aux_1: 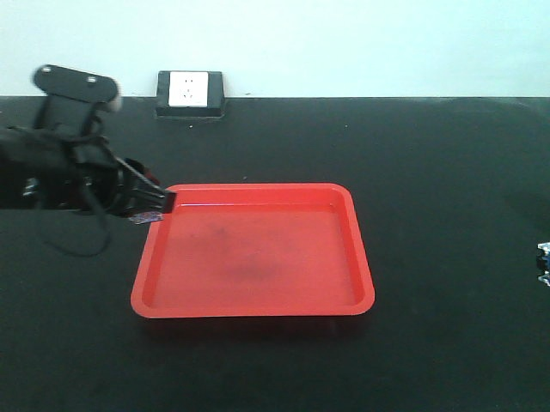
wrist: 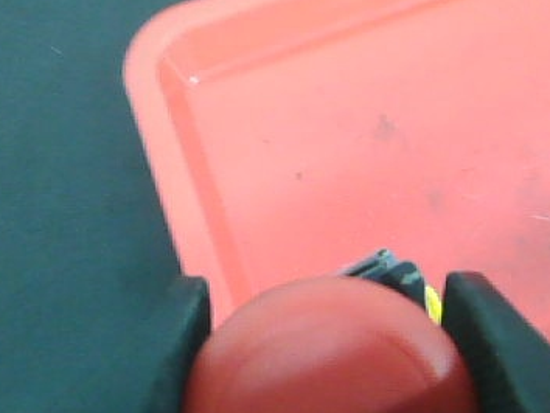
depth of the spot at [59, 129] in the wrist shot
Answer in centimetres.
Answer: 39.9
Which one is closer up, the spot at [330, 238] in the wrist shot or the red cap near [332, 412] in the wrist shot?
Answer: red cap near [332, 412] in the wrist shot
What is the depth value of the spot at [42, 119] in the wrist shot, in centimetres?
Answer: 40.2
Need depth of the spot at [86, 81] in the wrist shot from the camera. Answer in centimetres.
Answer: 40.8
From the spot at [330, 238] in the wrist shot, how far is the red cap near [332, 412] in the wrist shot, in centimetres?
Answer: 27.3
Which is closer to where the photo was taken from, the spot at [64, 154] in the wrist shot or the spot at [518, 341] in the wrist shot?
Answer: spot at [518, 341] in the wrist shot
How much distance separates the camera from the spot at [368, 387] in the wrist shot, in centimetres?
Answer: 8.8
